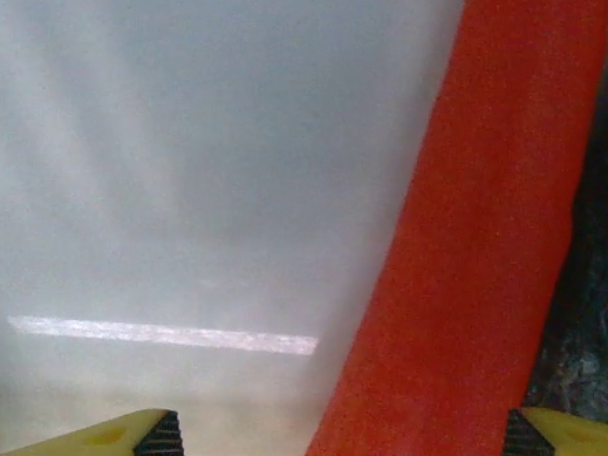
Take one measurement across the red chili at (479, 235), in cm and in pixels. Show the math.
True size ≈ 3.4 cm
Edges: (403, 210), (562, 264)
Apparent size = √((562 − 403)² + (264 − 210)²) = 168 px
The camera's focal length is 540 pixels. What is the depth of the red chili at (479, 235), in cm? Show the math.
Depth = focal length × true size / apparent size = 540 × 3.4 / 168 = 10.9 cm
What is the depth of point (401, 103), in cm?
11.8
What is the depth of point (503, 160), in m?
0.10
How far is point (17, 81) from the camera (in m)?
0.12
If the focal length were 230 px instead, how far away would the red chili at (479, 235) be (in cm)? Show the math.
Depth = focal length × true size / apparent size = 230 × 3.4 / 168 = 4.7 cm
